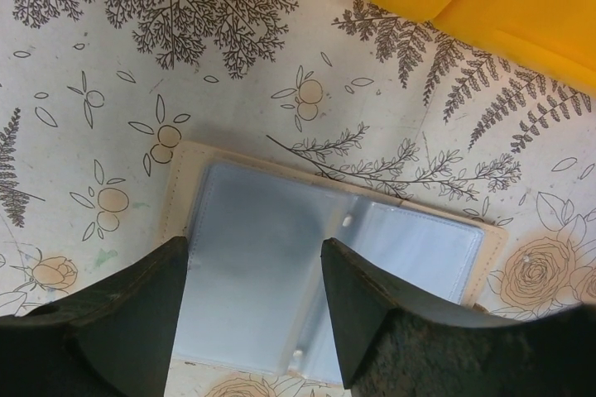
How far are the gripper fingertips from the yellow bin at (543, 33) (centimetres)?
12.3 cm
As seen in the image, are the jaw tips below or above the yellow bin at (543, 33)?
below
